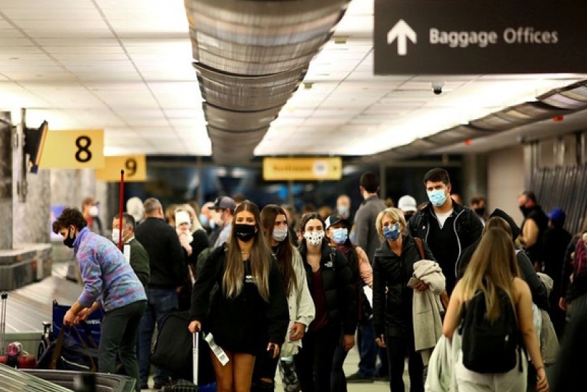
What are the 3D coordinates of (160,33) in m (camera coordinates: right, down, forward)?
(-1.20, -1.47, 18.50)

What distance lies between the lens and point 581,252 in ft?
66.3

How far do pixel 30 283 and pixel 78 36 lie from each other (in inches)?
445

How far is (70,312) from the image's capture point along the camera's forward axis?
15273 mm

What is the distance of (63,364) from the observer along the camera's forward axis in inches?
655

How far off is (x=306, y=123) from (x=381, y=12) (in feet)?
83.7

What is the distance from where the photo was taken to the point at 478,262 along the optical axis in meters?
11.1

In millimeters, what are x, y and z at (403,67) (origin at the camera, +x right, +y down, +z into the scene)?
(703, -824, 13089)

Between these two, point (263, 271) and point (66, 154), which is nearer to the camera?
point (263, 271)

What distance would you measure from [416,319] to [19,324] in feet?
24.5

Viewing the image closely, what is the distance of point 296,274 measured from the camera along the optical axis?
1473cm

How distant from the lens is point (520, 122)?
29.8m

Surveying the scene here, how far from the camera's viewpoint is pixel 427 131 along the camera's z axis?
42955mm

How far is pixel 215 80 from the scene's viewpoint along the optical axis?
18547 mm

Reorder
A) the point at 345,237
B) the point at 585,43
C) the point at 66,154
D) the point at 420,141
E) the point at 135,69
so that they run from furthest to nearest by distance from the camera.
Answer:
1. the point at 420,141
2. the point at 66,154
3. the point at 135,69
4. the point at 345,237
5. the point at 585,43

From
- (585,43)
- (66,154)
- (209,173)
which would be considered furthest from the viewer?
(209,173)

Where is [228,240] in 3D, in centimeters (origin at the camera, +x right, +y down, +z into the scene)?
(-44, 30, 1376)

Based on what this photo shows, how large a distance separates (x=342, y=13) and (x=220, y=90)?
7.11 metres

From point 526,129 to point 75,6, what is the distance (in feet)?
82.3

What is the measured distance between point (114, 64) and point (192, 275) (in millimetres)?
2493

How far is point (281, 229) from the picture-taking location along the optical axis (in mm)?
14725

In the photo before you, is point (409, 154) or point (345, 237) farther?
point (409, 154)

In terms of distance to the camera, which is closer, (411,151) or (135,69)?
(135,69)
